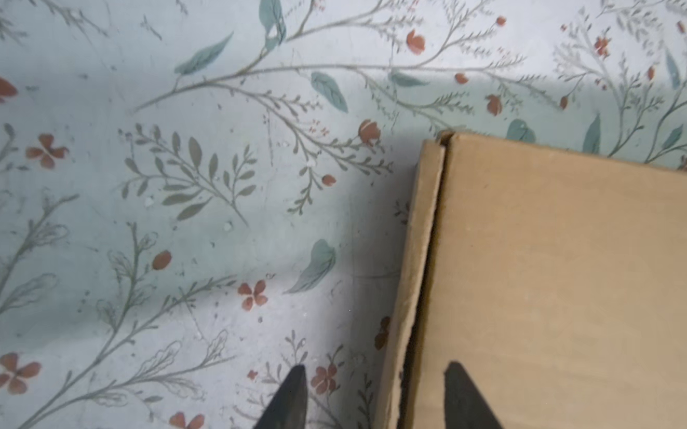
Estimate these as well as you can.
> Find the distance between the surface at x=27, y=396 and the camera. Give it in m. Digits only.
0.143
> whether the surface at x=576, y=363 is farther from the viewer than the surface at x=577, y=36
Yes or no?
No
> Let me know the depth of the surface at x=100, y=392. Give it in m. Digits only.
0.148
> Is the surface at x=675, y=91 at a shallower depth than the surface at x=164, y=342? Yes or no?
No
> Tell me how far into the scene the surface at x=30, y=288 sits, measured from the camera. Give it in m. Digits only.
0.142
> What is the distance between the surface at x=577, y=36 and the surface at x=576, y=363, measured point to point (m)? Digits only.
0.183
